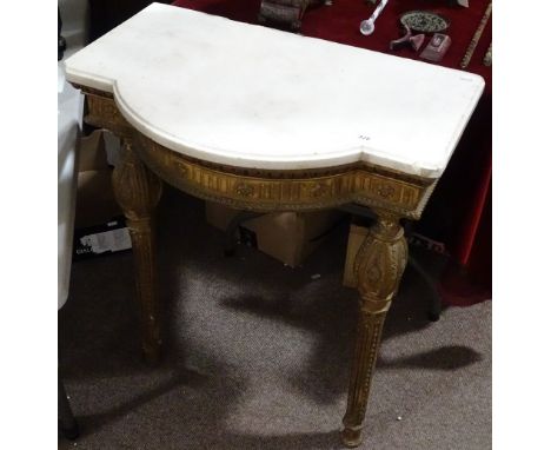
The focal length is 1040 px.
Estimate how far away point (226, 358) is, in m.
3.081
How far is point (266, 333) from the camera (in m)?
3.168
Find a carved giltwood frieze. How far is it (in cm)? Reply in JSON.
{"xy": [270, 182], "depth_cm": 235.8}
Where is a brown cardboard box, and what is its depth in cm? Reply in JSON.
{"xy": [280, 230], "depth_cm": 333.4}
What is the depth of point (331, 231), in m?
3.509
